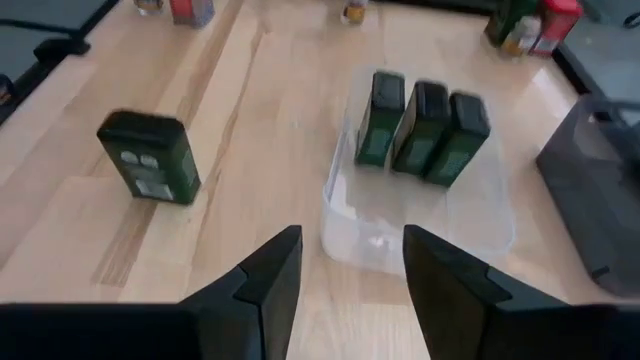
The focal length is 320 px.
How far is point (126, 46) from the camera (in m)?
0.436
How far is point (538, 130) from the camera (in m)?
0.428
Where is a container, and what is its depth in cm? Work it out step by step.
Position in the image: (378, 200)
Edge pixels: (333, 158), (510, 206)
Span in pixels = √((510 - 333)² + (206 - 158)²) = 183 px
True span ≈ 19.6 cm
Depth = focal length × true span / span in pixels = 320 × 19.6 / 183 = 34.3 cm
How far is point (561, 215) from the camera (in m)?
0.339
